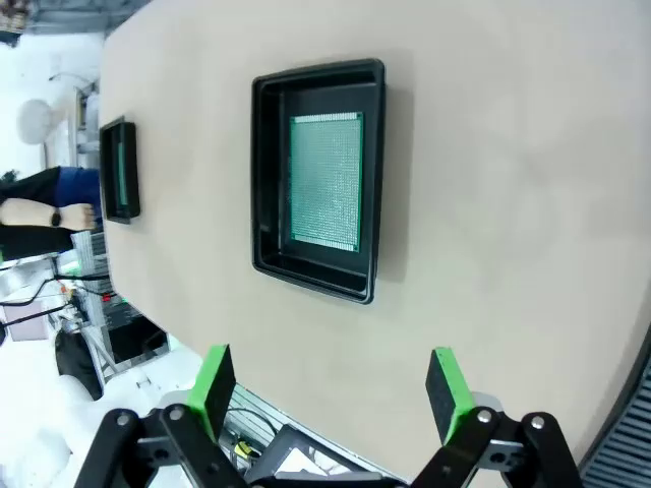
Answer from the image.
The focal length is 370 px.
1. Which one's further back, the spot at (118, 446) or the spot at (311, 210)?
The spot at (311, 210)
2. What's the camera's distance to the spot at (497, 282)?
9.7 in
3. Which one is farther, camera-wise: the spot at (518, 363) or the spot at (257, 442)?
The spot at (257, 442)
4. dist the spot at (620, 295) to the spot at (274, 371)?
15.1 in
